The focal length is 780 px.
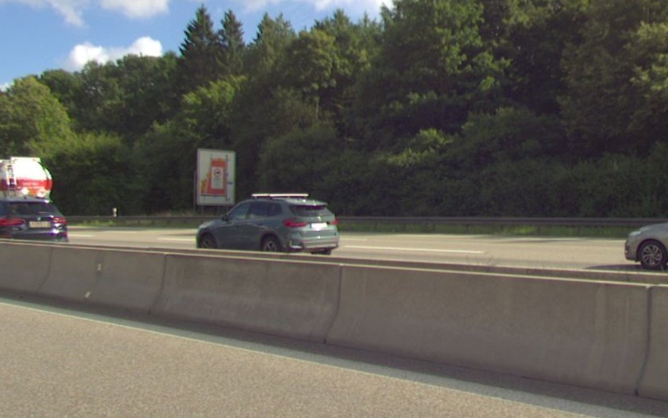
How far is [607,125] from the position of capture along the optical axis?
38.9 metres

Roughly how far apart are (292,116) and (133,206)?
2009cm

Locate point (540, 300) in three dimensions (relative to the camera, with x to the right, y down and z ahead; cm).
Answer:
(175, 75, 646)

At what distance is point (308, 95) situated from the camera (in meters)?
68.8

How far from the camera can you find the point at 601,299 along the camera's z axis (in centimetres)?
612

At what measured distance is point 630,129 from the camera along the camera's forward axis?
37.2 m

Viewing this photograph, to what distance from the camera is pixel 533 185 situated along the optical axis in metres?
39.1

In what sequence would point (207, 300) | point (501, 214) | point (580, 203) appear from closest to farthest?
point (207, 300) < point (580, 203) < point (501, 214)

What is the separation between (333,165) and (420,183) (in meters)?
8.62

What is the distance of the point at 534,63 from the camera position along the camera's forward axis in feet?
183

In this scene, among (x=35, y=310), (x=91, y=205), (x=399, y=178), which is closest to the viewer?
(x=35, y=310)

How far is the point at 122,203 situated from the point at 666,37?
53.8m

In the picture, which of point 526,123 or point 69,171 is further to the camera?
point 69,171

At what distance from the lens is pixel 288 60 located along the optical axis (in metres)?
67.8

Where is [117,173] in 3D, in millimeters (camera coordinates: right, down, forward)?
(-20131, -3288, 76043)

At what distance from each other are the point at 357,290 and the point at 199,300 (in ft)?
8.94

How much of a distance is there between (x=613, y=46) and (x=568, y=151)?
10559 mm

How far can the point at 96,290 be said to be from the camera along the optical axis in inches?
474

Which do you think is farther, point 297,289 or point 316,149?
point 316,149

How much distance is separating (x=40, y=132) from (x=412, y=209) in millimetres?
51882

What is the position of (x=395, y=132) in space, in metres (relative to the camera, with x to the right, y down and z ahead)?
(4.38, -5.15, 53.82)

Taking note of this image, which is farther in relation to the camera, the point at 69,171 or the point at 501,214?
the point at 69,171

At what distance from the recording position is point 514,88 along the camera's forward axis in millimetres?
55668
